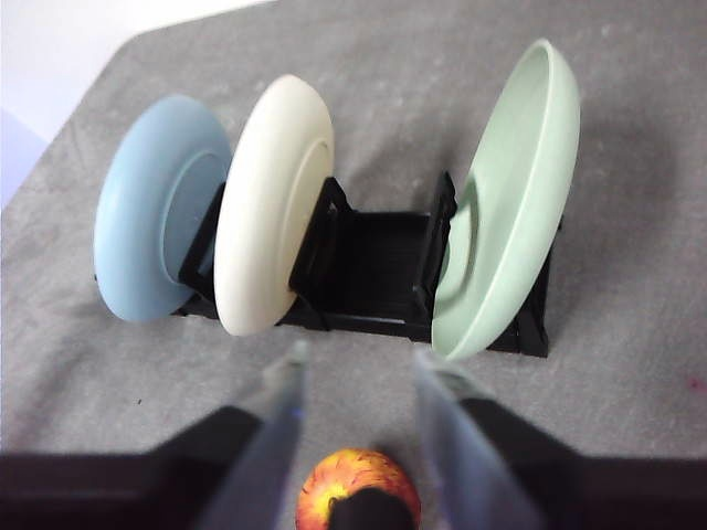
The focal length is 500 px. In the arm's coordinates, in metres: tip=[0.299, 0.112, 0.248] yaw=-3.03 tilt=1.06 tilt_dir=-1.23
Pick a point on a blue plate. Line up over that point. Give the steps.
Blue plate: pixel (170, 165)
Going straight down, the gripper lands at: (497, 517)
Offset right in the image ≈ -0.184 m
Offset up in the image ≈ 0.224 m
Image right, in the arm's axes = (cos(yaw), sin(yaw)) = (cos(-3.03), sin(-3.03)) = (-0.994, -0.111)
Image up, in the arm's axes = (-sin(yaw), cos(yaw)) = (0.111, -0.994)
Move = offset right × image right + offset up × image up = -0.184 × (-0.994, -0.111) + 0.224 × (0.111, -0.994) = (0.208, -0.202) m
Target = tip + move = (0.299, 0.112) + (0.208, -0.202) = (0.507, -0.090) m
Length of the move = √(0.208² + (-0.202)²) = 0.290 m
Lined up already (within 0.02 m)? 0.290 ≥ 0.02, so no
